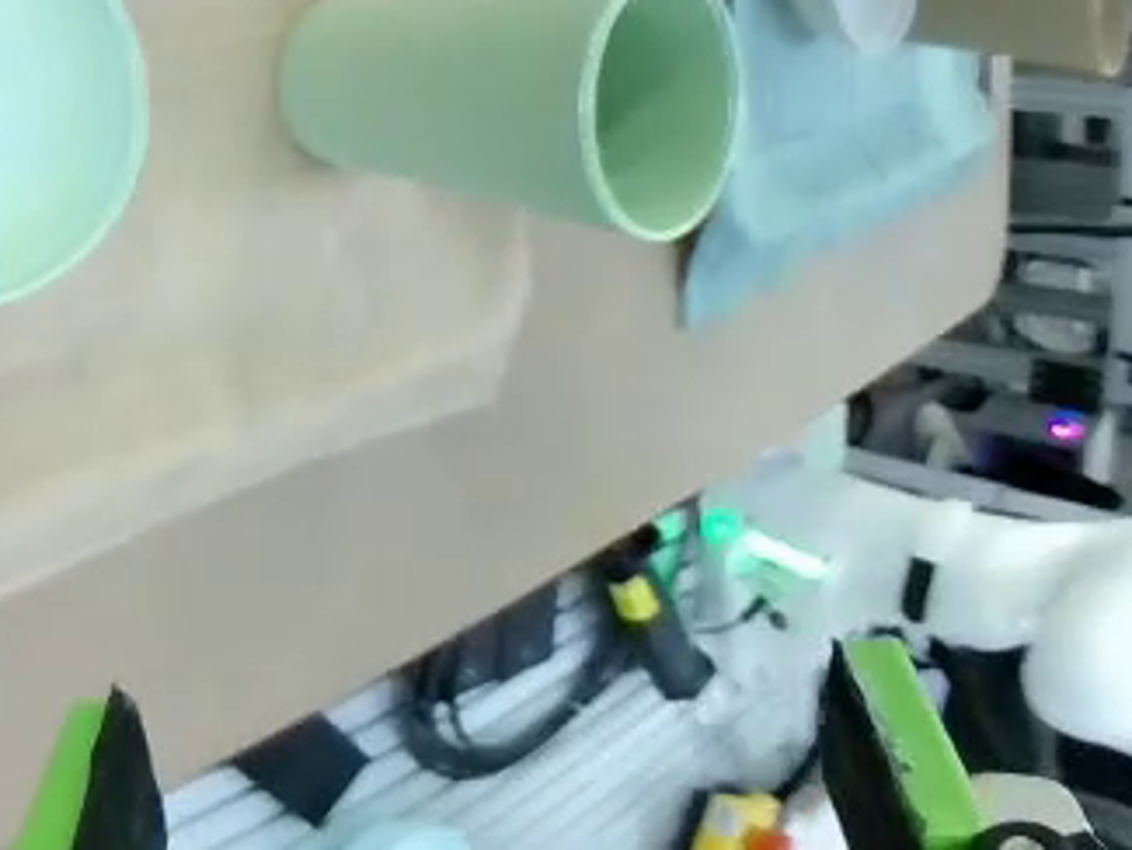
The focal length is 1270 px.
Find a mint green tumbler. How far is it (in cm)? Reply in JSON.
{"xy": [572, 99], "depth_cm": 36.3}
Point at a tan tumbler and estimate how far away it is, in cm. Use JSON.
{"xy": [1046, 5], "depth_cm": 71.9}
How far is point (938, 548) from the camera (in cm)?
93.2
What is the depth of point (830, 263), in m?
0.821
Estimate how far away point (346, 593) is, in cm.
55.2
